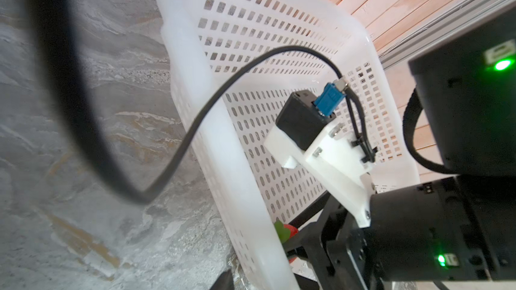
In gripper terms, how much left/right and up/down until the tool tip points at the white perforated basket near (227, 20) (millimetres)? No need to be exact.
Left 48 millimetres, up 112 millimetres.
Along the line the hand is pointing, how far ahead of the fingertips does the white perforated basket near (227, 20) lie (millimetres)? No need to be exact.
142 millimetres.
